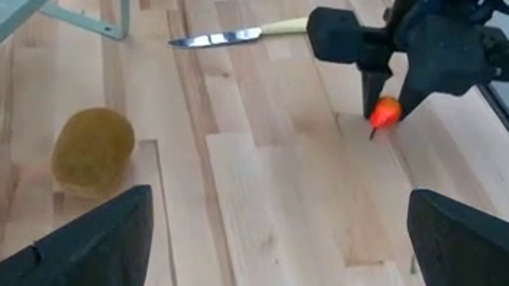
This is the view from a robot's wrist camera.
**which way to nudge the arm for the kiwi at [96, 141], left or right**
Going by the photo, left.

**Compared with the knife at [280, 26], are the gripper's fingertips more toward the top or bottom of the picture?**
The gripper's fingertips are nearer the bottom of the picture than the knife at [280, 26].

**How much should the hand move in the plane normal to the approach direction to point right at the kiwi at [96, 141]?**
Go 4.8 in left and 3.1 in down.

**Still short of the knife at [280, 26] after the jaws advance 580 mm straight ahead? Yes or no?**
no

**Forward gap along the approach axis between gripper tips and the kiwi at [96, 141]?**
The kiwi at [96, 141] is 9.3 in ahead.

